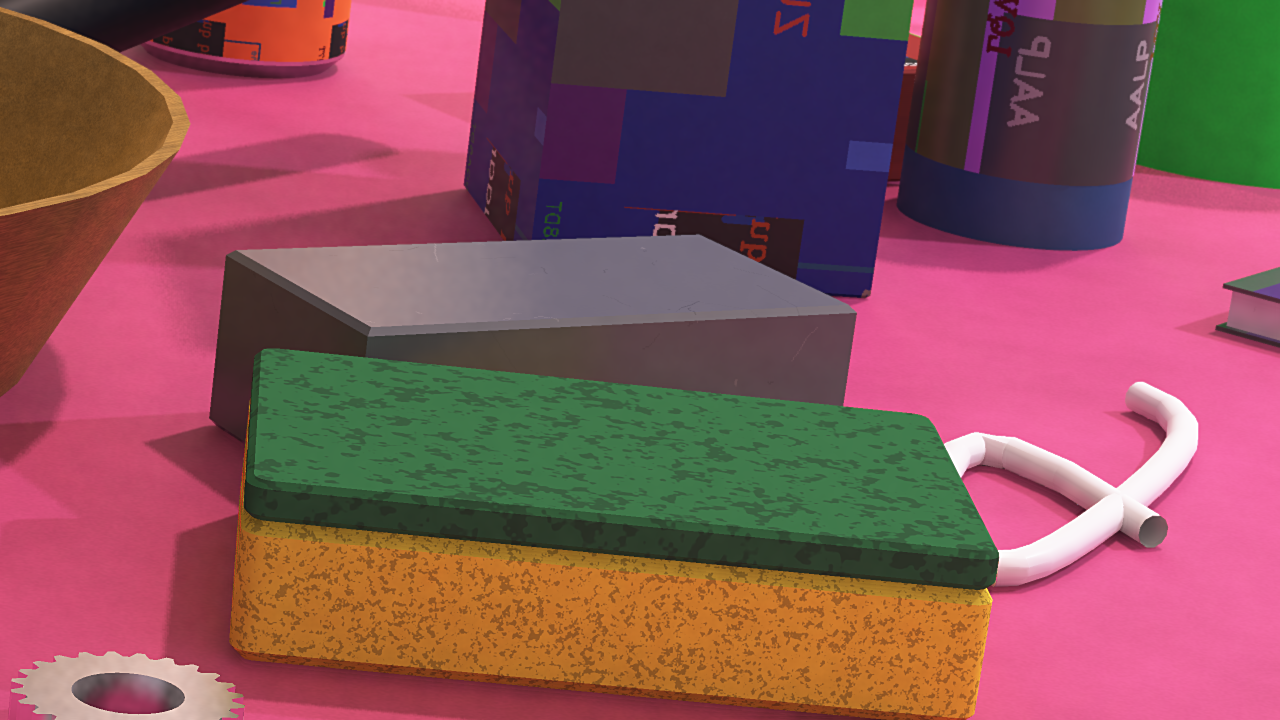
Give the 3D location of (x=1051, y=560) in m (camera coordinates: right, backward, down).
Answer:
(0.067, -0.646, 0.033)

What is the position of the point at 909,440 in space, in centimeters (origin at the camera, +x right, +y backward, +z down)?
(4.2, -61.8, 1.3)

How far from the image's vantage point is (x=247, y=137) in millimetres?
888

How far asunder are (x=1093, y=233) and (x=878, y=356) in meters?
0.128

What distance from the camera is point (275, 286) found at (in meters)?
0.651

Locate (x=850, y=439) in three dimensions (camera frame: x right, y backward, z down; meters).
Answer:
(0.033, -0.615, 0.012)

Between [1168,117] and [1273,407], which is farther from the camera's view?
[1168,117]

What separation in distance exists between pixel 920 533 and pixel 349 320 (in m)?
0.111

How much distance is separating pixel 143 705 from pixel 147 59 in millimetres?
441

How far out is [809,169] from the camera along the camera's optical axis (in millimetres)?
805

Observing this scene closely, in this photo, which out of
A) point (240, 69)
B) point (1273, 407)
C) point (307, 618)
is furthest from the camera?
point (240, 69)

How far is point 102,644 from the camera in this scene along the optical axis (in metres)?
0.564

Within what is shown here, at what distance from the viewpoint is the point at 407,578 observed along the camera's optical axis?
56.1 cm

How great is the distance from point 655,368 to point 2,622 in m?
0.138

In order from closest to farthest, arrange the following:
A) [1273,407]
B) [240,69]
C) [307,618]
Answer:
1. [307,618]
2. [1273,407]
3. [240,69]

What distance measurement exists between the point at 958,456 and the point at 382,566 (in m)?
0.162

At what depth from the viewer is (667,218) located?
2.630ft

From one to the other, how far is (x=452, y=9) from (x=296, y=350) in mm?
455

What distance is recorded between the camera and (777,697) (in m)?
0.571

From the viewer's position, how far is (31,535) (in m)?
0.606

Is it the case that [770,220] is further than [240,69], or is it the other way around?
[240,69]

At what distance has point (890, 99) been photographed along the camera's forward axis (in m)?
0.805

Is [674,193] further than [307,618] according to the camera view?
Yes
